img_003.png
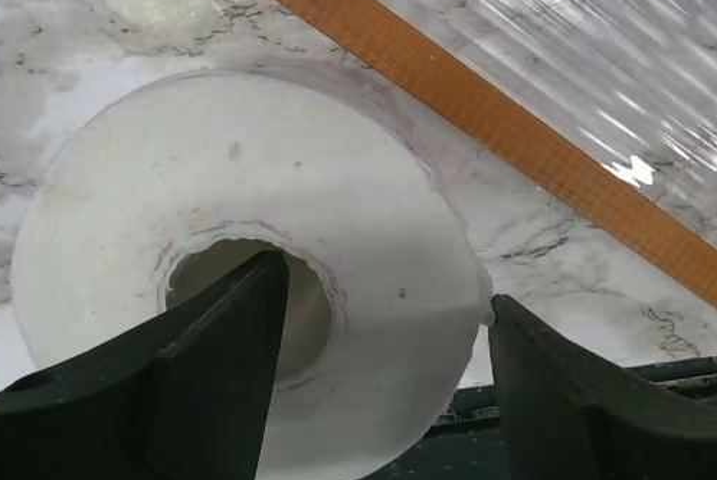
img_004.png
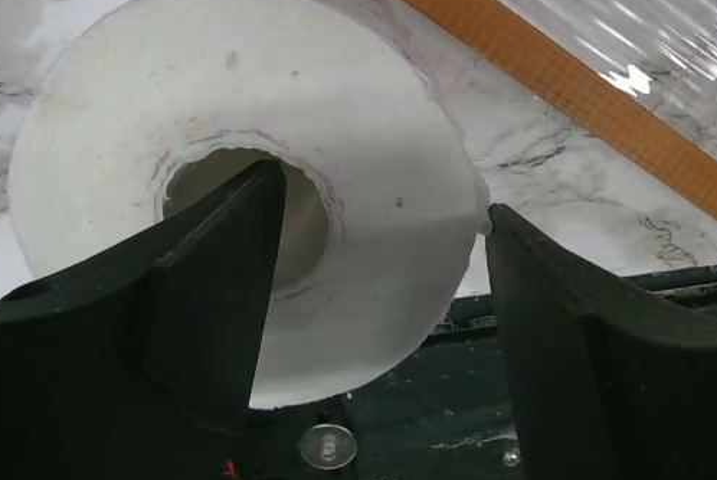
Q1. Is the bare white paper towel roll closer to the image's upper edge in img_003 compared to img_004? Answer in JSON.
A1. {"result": "no"}

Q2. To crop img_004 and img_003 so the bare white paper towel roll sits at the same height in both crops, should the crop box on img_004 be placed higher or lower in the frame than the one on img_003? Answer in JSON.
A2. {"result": "higher"}

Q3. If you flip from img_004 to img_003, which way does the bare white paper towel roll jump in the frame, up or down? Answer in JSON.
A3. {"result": "down"}

